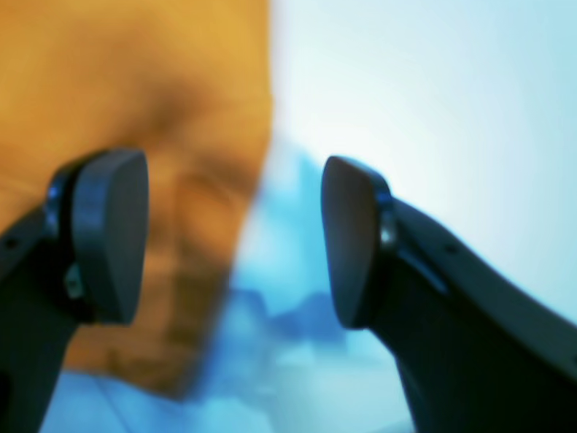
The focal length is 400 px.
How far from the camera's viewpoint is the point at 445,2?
147mm

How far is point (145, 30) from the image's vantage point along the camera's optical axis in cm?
14.0

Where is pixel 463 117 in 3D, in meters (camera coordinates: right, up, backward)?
(0.061, 0.035, -0.152)

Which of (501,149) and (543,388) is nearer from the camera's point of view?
(543,388)

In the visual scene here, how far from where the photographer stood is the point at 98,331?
0.524ft

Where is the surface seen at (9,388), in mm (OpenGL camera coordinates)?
(-50, -31, -65)

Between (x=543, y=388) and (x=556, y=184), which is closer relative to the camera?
(x=543, y=388)

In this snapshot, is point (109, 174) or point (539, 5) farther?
point (539, 5)

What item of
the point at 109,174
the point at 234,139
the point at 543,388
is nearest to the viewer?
the point at 543,388

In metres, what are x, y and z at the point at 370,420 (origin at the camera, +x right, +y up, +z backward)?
(0.032, -0.082, -0.167)

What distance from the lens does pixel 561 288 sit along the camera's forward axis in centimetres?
16.0

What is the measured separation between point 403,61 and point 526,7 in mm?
43

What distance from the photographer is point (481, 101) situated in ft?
0.496

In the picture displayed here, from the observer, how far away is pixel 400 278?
3.16 inches

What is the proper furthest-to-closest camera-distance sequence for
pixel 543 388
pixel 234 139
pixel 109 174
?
pixel 234 139 > pixel 109 174 > pixel 543 388

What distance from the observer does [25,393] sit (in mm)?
70

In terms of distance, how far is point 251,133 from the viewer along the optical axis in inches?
5.81

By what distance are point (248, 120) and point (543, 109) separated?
4.02 inches

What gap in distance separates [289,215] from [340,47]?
6.4 cm

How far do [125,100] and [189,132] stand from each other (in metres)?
0.028

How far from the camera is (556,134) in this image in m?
0.153

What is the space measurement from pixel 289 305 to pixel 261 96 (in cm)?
8.0

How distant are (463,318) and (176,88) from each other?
0.121m
